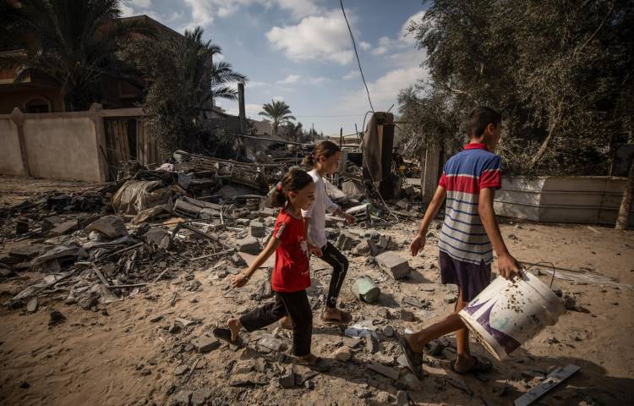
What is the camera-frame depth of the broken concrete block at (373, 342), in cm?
262.2
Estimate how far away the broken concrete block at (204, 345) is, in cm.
256.6
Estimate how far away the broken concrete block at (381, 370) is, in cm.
231.2
